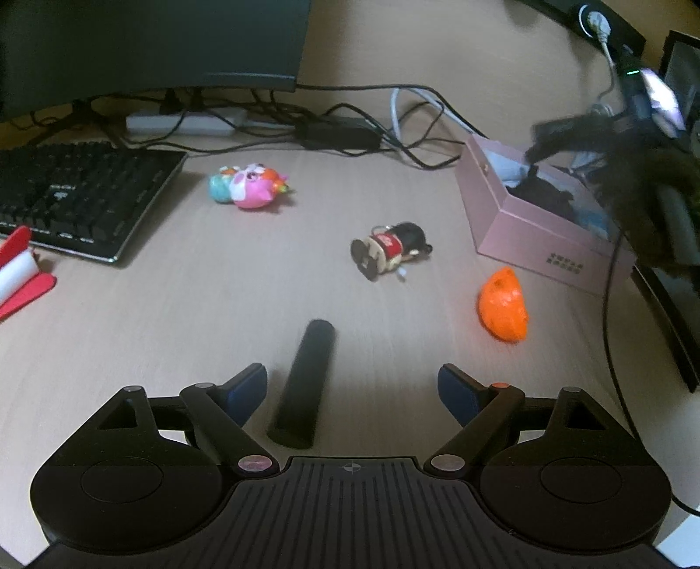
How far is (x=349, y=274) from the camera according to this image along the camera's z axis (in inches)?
9.55

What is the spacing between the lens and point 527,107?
0.409m

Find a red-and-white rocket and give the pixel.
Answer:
(18, 272)

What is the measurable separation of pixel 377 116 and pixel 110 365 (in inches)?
18.07

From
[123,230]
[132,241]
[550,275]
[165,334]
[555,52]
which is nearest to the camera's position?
[165,334]

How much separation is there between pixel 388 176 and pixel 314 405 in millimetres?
298

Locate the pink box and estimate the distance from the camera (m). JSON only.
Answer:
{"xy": [538, 237], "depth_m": 0.271}

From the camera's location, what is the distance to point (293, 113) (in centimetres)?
41.4

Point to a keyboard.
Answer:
(75, 197)

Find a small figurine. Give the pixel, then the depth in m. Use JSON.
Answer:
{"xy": [390, 250], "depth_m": 0.235}

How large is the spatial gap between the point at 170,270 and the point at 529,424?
9.04 inches

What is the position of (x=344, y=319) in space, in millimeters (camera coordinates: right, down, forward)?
(-5, 22, 212)

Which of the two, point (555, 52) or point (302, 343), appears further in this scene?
point (555, 52)

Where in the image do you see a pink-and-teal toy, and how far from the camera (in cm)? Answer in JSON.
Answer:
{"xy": [250, 188], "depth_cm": 25.3}

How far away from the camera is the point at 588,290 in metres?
0.299

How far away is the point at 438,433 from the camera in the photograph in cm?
16.5

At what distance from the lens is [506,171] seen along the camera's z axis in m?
0.370

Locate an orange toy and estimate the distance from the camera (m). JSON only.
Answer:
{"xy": [503, 307], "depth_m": 0.215}

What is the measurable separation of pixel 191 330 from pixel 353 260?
5.19 inches

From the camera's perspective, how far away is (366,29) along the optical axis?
34.8 centimetres

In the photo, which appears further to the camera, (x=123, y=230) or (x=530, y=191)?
(x=530, y=191)

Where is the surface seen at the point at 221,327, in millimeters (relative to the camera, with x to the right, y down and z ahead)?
(-80, 26, 187)

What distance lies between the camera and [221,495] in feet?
0.158
